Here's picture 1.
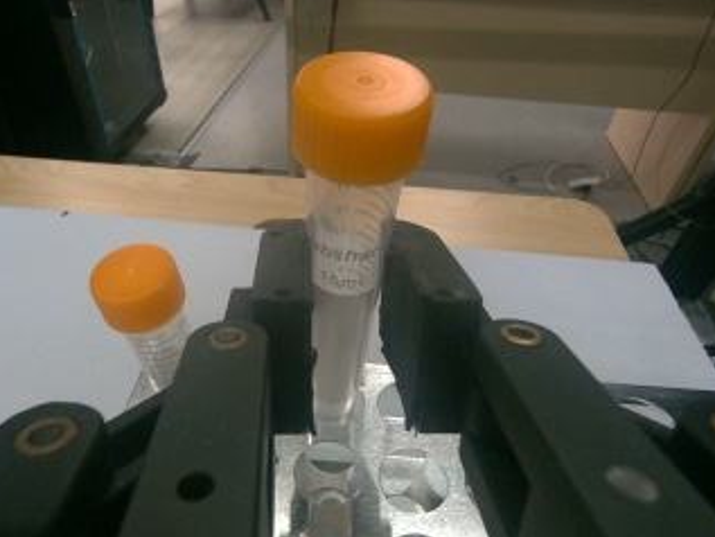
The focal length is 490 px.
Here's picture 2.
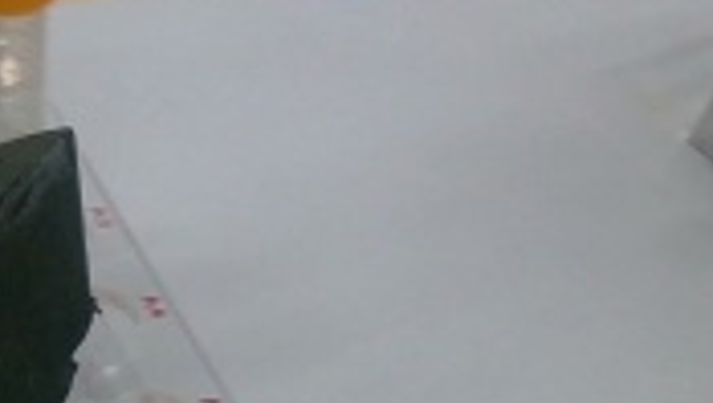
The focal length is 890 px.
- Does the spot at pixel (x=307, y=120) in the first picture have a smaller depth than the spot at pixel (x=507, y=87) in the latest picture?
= yes
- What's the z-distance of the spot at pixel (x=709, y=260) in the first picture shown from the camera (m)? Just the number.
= 1.199
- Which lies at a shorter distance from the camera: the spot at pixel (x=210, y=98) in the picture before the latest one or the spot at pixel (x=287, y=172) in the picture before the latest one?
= spot at pixel (x=287, y=172) in the picture before the latest one
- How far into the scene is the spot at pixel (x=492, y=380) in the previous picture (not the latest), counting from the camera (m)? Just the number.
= 0.069
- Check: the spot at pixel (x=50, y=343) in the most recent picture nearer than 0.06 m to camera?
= no
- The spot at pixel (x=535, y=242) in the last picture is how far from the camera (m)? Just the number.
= 0.304
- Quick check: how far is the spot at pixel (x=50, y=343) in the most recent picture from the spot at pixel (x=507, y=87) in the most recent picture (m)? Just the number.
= 0.302
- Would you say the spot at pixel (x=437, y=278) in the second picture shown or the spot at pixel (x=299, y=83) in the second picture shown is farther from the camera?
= spot at pixel (x=299, y=83) in the second picture shown
